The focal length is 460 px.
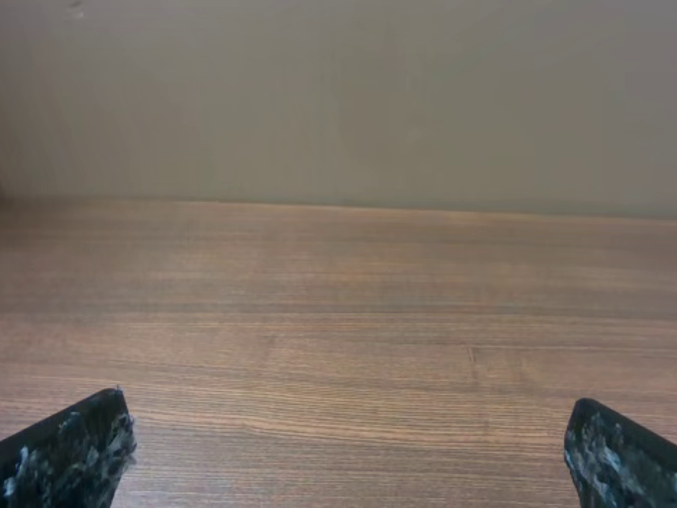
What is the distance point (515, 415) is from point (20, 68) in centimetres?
70.2

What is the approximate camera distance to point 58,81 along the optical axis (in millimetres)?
605

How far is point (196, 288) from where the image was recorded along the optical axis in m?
0.456

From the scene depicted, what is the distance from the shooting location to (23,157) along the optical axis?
660mm

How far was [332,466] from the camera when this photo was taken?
0.920 ft

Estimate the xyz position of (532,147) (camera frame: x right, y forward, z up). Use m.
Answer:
(0.252, 0.582, 0.138)

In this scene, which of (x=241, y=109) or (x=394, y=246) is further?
(x=241, y=109)

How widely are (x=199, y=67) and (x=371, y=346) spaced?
422 mm

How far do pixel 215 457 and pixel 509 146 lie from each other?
1.639ft

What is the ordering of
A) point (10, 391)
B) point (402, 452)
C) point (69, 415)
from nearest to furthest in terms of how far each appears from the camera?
point (69, 415) < point (402, 452) < point (10, 391)

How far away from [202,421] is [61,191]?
0.526 metres

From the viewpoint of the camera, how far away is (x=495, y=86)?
552 millimetres

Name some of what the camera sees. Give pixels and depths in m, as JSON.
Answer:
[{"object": "back wall", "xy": [368, 98], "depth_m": 0.575}]

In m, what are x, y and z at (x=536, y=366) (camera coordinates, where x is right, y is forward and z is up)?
(0.157, 0.354, -0.089)

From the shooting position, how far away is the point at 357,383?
1.120ft

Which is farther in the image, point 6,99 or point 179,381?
point 6,99

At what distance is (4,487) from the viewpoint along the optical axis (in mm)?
64

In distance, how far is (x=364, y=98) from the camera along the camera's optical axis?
0.575m
